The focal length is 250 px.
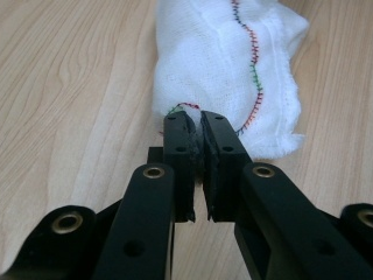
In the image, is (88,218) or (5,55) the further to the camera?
(5,55)

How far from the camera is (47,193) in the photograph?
0.456 ft

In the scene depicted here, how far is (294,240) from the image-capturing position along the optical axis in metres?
0.051

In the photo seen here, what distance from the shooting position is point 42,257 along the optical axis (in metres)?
0.049

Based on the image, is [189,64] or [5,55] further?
[5,55]

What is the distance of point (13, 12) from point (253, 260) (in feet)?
0.831

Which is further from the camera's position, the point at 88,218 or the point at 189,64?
the point at 189,64

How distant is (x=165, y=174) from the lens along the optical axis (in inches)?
2.81

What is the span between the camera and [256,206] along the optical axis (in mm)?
64

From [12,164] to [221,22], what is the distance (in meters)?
0.143

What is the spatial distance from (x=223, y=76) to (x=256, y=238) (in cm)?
6.7

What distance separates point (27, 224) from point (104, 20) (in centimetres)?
15.7

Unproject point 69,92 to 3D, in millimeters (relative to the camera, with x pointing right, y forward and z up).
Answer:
(-80, 168, 32)

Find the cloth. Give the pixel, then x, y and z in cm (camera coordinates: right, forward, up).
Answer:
(232, 64), at (2.0, 11.3, 3.4)

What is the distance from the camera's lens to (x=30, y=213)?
0.440ft

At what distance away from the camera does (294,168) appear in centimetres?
14.5

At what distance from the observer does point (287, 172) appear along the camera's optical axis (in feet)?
0.473

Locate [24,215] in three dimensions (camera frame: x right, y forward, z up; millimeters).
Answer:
(-89, 134, -41)
